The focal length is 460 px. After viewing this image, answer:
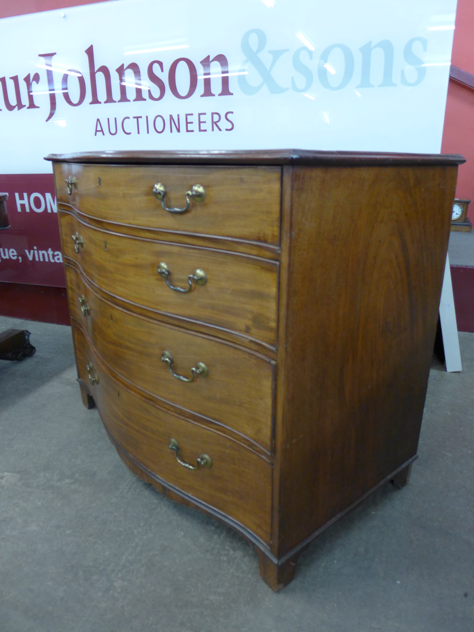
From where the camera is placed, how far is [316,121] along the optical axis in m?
1.85

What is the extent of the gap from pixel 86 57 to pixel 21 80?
441 mm

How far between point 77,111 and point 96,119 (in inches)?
4.8

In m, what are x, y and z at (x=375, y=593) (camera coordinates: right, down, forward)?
(0.32, 0.65, 1.08)

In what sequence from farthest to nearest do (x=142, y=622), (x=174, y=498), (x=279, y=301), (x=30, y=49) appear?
(x=30, y=49), (x=174, y=498), (x=142, y=622), (x=279, y=301)

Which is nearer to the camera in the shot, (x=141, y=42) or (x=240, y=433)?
(x=240, y=433)

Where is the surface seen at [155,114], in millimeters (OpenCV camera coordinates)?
(-380, -936, 2146)

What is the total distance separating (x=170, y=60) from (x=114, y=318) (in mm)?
1385

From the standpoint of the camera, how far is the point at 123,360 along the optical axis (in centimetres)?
128

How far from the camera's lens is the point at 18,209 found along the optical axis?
2654 mm

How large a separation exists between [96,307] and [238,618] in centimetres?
89

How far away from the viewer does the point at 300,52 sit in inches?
70.5

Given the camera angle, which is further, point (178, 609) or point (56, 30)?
point (56, 30)

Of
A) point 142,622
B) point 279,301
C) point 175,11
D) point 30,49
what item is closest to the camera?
point 279,301

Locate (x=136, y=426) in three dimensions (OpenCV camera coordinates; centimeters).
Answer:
(-28, 31, 131)

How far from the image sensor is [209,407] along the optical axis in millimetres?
1066

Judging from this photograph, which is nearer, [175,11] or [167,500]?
[167,500]

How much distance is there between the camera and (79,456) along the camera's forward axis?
161cm

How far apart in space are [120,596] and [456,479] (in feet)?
3.45

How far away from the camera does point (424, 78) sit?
167 centimetres

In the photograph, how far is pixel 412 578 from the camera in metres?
1.12

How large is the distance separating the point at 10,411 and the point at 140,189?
4.34 feet

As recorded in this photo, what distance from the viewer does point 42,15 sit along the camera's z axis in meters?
2.27
